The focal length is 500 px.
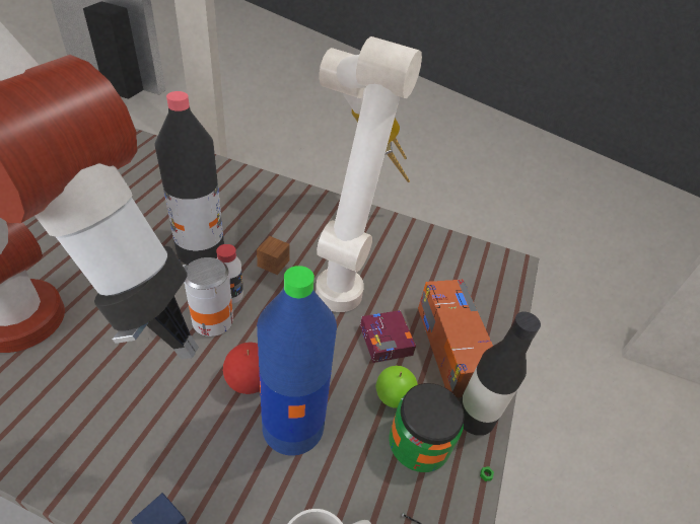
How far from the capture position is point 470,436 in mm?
733

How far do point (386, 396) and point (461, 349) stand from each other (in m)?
0.135

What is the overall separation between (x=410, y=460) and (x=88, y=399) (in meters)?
0.460

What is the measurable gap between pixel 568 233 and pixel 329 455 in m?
1.970

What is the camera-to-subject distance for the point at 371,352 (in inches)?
31.72

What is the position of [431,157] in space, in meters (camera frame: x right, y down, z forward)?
(0.438, -0.558, 2.663)

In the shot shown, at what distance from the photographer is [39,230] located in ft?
3.102

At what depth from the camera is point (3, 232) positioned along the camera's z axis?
65.7 cm

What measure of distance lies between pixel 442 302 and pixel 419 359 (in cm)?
10.1

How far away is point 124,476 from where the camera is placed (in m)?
0.647

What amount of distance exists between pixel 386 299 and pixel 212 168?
0.374m

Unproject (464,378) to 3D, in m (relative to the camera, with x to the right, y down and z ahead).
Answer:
(0.168, 0.171, 0.735)

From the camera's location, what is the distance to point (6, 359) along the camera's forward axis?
75.0 cm

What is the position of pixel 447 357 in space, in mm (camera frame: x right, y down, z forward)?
(151, 147, 769)

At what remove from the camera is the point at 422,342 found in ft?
2.777

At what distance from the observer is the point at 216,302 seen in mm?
757

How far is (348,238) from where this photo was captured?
78.3 cm
